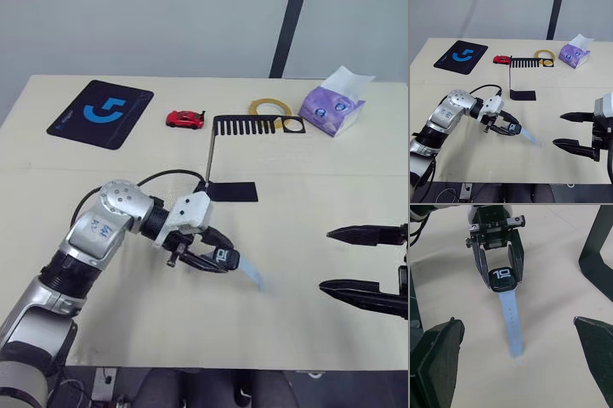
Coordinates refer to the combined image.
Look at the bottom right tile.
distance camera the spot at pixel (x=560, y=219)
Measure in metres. About 0.437 m.
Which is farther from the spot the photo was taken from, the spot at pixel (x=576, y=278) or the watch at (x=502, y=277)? The spot at pixel (x=576, y=278).
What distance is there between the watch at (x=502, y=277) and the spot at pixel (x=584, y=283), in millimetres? About 185 mm.
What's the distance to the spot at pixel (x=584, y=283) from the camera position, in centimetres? About 31.8 cm.
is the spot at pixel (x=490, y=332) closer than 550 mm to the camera Yes.
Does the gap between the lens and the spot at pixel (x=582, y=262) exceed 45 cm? No.
